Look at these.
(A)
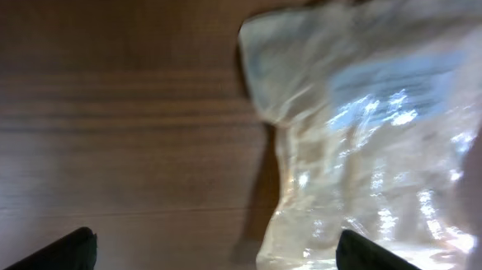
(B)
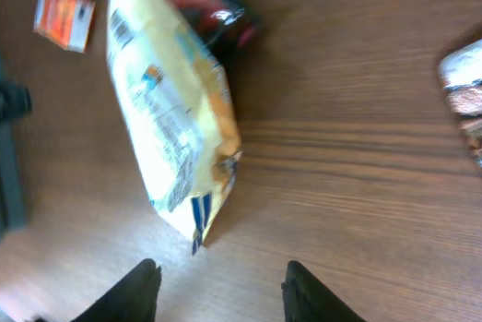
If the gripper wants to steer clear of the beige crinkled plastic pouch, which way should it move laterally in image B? right
